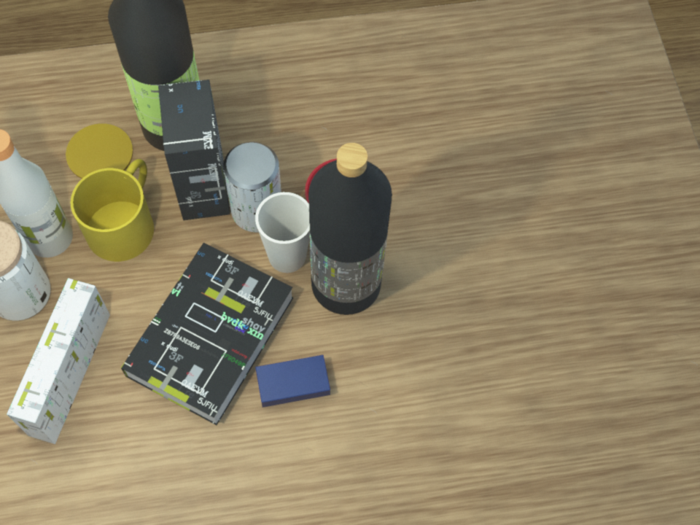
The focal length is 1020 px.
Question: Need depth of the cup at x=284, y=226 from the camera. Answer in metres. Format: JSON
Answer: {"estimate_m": 1.27}

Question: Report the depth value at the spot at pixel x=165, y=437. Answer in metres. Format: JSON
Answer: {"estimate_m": 1.19}

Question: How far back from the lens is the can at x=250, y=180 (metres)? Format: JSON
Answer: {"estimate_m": 1.20}

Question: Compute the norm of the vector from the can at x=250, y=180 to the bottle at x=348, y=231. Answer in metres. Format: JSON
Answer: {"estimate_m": 0.20}

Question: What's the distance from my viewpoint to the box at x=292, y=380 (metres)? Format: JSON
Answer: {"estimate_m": 1.20}

